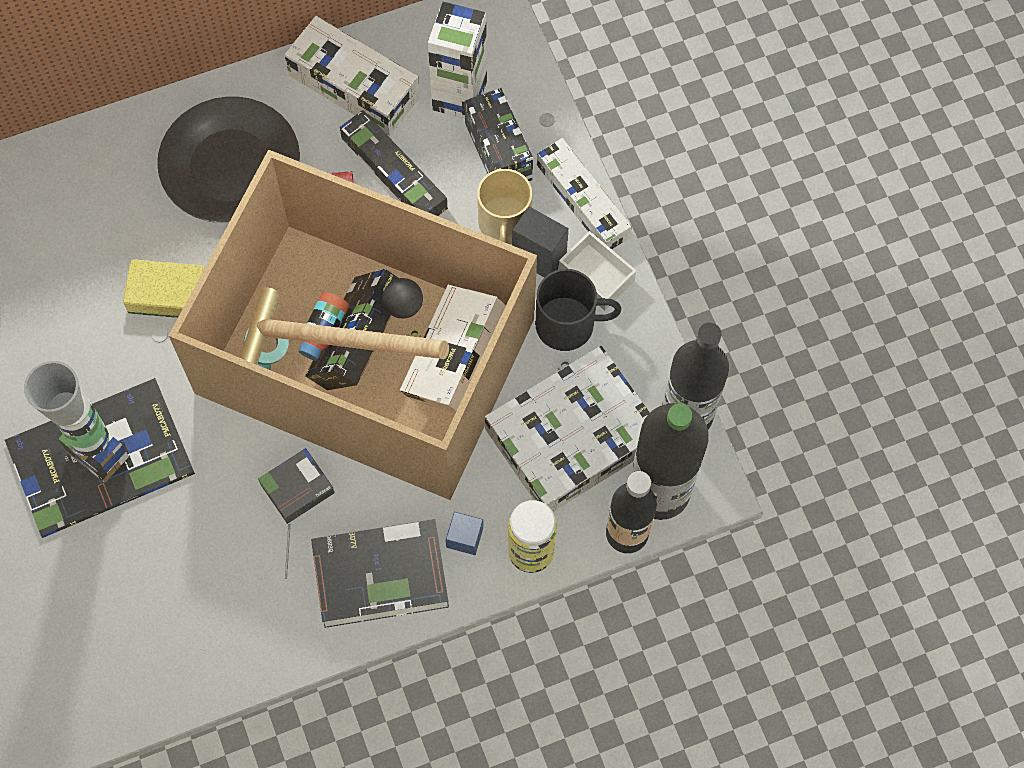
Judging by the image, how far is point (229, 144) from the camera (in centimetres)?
274.2

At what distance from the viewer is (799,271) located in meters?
3.584

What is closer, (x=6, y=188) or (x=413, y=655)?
(x=6, y=188)

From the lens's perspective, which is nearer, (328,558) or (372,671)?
(328,558)

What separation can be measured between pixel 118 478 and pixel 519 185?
0.711 metres

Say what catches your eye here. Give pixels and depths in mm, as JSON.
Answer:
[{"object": "book", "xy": [379, 573], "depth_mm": 2477}, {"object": "jar", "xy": [531, 536], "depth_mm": 2381}]

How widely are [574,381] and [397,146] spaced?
459mm

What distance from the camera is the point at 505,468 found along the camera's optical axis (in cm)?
256.8

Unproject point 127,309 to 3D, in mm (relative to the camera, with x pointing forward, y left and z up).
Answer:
(2633, 555, 108)

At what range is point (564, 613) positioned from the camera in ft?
10.951

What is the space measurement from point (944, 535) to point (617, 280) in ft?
3.503

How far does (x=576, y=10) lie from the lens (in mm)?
3791

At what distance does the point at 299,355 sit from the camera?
8.606 ft

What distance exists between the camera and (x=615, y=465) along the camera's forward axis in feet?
8.299

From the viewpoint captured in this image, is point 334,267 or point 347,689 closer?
point 334,267

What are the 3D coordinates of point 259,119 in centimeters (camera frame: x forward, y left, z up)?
(274.7, 38.1, 39.9)

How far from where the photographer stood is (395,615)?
249.1cm

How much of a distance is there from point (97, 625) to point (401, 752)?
2.977ft
